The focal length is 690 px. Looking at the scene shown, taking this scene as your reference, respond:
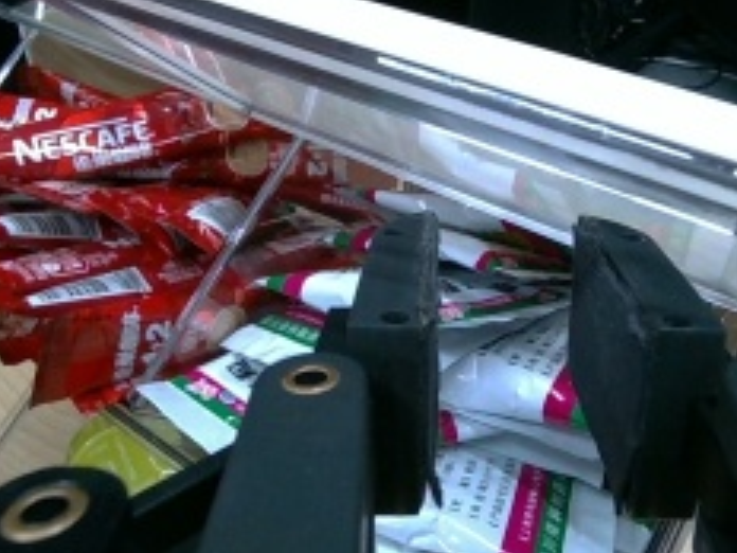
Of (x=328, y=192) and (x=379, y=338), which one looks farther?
(x=328, y=192)

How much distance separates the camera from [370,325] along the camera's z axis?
80mm

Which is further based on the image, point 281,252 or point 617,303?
point 281,252

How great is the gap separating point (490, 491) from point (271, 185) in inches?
4.13

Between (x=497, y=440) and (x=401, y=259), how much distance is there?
96 millimetres

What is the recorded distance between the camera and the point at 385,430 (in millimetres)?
82

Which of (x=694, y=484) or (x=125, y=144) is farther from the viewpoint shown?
(x=125, y=144)

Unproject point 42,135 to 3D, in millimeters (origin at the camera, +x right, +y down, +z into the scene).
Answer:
(-97, -43, 218)

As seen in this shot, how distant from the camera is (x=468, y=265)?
177mm

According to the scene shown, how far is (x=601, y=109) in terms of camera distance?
0.576ft

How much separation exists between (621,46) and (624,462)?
181.3 centimetres

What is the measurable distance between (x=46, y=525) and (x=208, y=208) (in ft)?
0.47

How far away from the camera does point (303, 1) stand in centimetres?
23.8

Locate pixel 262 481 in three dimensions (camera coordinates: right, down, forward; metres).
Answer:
(-0.009, 0.018, 0.063)

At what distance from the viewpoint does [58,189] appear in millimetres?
214

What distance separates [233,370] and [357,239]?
0.05 meters

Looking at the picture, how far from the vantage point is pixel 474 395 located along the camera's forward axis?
16.8 cm

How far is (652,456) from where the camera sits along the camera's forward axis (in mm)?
78

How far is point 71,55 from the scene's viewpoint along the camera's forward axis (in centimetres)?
25.0

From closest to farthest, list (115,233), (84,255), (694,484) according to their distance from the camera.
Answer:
(694,484) < (84,255) < (115,233)

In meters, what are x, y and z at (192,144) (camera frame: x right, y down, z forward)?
(-0.054, -0.041, 0.221)

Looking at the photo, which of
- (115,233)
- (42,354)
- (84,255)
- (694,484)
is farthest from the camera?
(115,233)

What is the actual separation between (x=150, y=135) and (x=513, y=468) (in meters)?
0.14
